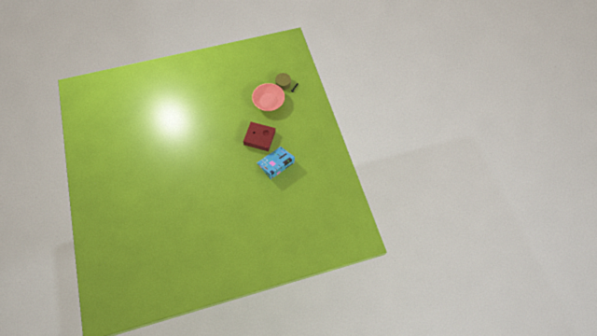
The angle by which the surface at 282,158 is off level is 28°.
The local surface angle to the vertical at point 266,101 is 89°.
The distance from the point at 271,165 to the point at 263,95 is 22.0 centimeters.
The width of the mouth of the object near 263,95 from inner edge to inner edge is 8.3 centimeters.
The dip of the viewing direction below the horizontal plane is 65°.
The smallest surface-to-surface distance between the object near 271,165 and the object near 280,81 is 17.5 centimeters.
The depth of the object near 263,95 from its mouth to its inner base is 1.9 centimeters.
